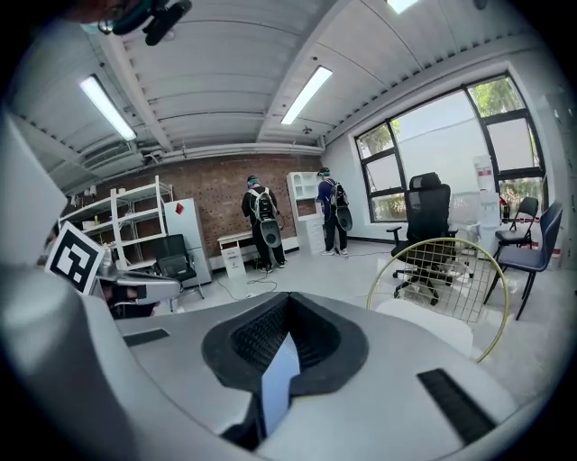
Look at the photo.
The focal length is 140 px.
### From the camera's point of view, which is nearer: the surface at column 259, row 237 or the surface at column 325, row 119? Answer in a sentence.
Of the surface at column 325, row 119 and the surface at column 259, row 237, the one nearer the lens is the surface at column 259, row 237.

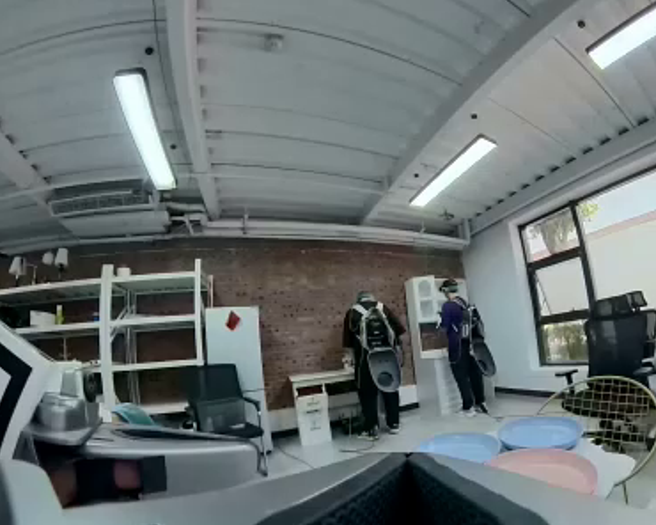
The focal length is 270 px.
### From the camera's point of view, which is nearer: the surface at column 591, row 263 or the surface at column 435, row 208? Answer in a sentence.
Of the surface at column 435, row 208 and the surface at column 591, row 263, the one nearer the lens is the surface at column 591, row 263.

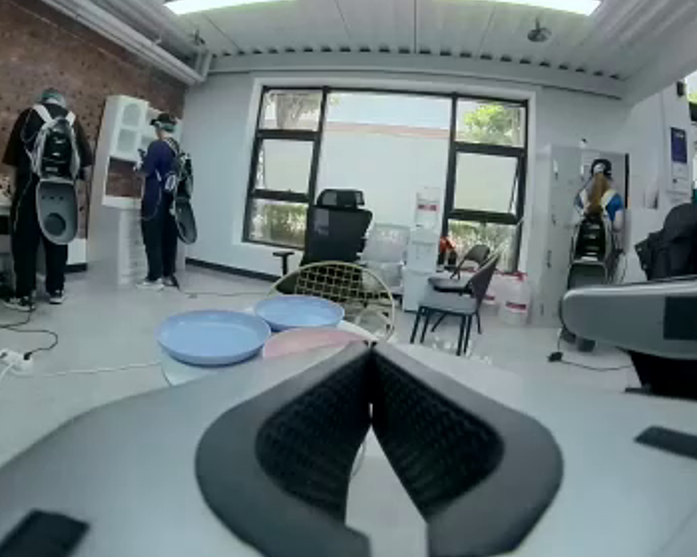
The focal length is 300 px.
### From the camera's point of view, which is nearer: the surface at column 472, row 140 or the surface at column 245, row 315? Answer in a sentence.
Of the surface at column 245, row 315 and the surface at column 472, row 140, the one nearer the lens is the surface at column 245, row 315.

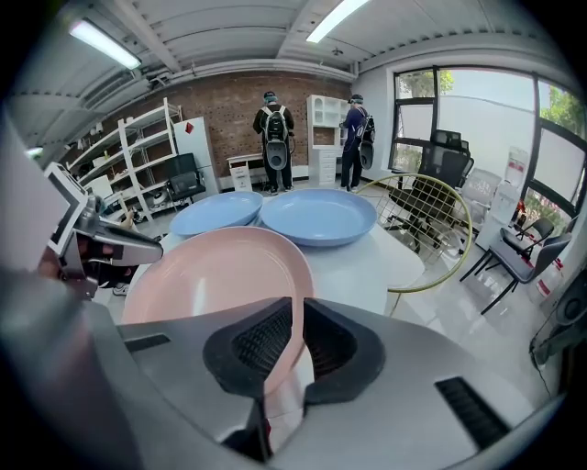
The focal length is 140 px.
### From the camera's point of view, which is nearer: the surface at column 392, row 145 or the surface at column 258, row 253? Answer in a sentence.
Of the surface at column 258, row 253 and the surface at column 392, row 145, the one nearer the lens is the surface at column 258, row 253.

